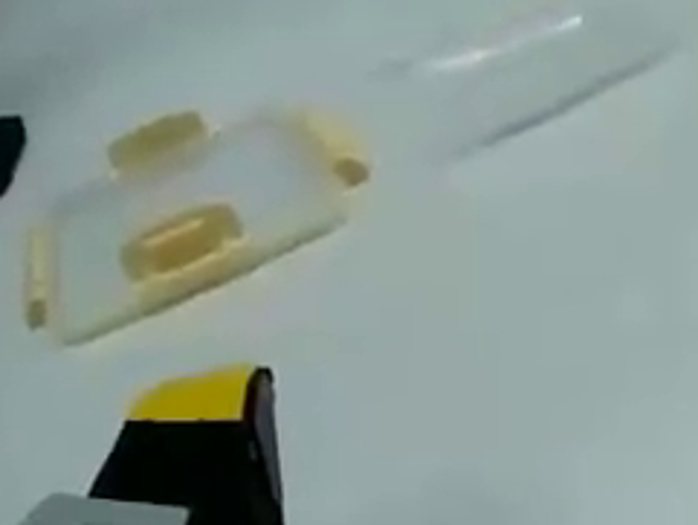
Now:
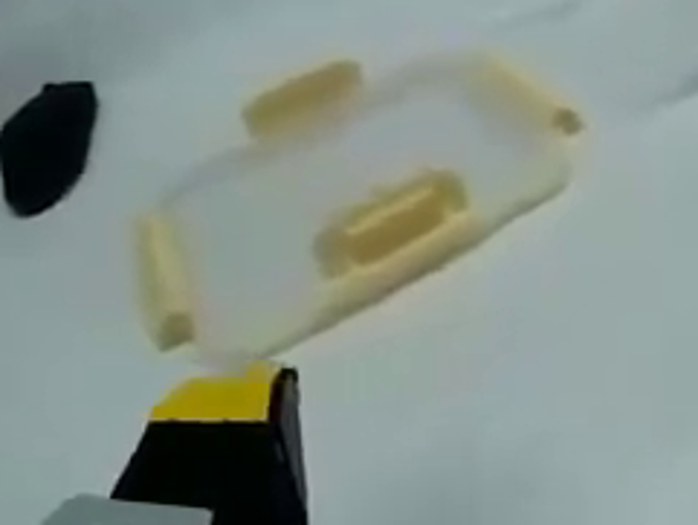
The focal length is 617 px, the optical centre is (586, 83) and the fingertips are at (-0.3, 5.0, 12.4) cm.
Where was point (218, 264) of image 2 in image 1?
[76, 265]
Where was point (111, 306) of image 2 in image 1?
[3, 293]
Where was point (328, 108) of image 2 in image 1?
[177, 148]
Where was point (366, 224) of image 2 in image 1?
[156, 241]
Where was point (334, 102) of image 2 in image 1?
[181, 144]
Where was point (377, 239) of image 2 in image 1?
[169, 254]
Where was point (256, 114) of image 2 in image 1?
[118, 151]
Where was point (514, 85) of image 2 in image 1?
[314, 138]
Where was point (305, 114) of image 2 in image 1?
[159, 152]
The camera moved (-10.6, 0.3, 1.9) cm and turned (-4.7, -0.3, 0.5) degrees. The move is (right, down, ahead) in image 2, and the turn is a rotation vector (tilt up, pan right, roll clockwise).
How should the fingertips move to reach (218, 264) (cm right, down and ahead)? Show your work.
Same point in image 1: (76, 265)
Lens distortion: too large to triangulate
Estimated depth: about 21.2 cm
Right of the camera: about -15.1 cm
Down from the camera: about 7.4 cm
Offset = (right, down, depth) - fingertips = (-15.1, 7.4, 21.2) - (-0.3, 5.0, 12.4) = (-14.8, 2.4, 8.8) cm
Between the fingers? no
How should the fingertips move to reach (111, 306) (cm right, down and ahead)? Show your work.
Same point in image 1: (3, 293)
Lens distortion: too large to triangulate
Estimated depth: about 18.7 cm
Right of the camera: about -19.8 cm
Down from the camera: about 9.3 cm
Offset = (right, down, depth) - fingertips = (-19.8, 9.3, 18.7) - (-0.3, 5.0, 12.4) = (-19.5, 4.3, 6.3) cm
Between the fingers? no
